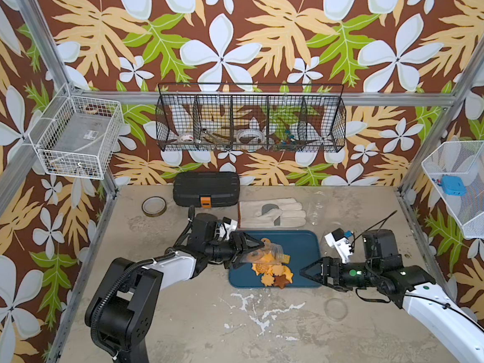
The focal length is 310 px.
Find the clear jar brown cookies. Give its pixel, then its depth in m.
(316, 211), 1.115 m
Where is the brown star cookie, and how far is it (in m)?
(280, 281), 0.954 m
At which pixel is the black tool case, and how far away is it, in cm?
(202, 190), 115.6 cm
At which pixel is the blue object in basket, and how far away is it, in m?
(452, 185), 0.878 m
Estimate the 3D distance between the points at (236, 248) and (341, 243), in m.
0.268
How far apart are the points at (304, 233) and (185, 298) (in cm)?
46.6
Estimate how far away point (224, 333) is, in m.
0.877
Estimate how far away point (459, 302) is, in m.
0.964
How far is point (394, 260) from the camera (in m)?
0.643
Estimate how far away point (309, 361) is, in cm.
83.0
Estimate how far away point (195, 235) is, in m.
0.768
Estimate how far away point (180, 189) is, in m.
1.151
